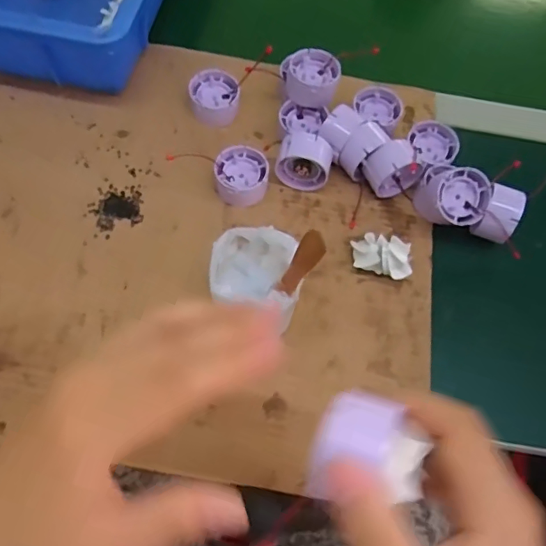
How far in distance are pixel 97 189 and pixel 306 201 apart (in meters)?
0.185

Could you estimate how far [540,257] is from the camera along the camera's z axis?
426 mm

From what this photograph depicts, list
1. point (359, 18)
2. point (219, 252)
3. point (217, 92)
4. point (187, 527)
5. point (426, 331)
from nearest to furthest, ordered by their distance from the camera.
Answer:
point (187, 527) < point (219, 252) < point (426, 331) < point (217, 92) < point (359, 18)

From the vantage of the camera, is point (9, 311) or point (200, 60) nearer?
point (9, 311)

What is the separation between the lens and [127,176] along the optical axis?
1.442 ft

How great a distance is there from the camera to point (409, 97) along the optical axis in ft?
1.610

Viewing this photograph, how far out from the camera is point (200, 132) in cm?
46.3

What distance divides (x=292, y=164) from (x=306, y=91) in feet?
0.235

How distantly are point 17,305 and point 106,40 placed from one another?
0.221 meters

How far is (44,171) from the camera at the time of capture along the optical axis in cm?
43.7

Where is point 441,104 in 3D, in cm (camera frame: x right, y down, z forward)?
(17.1, -17.1, 50.0)

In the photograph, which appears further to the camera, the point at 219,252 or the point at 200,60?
the point at 200,60

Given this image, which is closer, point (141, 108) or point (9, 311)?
point (9, 311)

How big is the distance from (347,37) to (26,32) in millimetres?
880

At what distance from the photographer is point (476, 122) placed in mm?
487

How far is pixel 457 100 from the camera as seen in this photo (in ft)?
1.634

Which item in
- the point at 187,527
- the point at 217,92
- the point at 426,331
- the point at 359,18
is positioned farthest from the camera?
the point at 359,18

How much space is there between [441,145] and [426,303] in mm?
151

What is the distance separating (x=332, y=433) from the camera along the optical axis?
198 mm

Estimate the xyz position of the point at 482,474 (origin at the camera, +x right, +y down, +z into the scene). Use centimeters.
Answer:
(8.5, 8.2, 19.9)

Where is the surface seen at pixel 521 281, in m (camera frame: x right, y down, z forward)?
(0.218, 0.008, 0.433)

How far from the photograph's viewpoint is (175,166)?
1.463 ft

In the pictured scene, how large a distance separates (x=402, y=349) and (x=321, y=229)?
12.2cm
